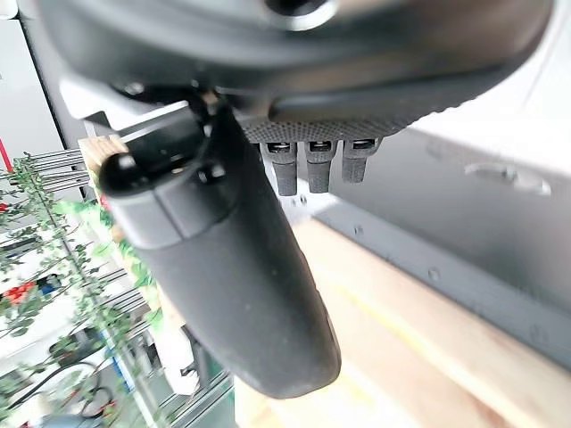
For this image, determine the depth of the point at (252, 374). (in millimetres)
That's 86 millimetres.
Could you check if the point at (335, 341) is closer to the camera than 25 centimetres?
Yes
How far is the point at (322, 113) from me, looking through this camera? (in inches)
2.4 inches from the camera.
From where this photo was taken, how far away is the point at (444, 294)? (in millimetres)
280 millimetres, roughly.
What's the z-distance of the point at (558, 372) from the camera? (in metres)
Around 0.239 metres.
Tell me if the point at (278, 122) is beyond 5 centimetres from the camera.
Yes
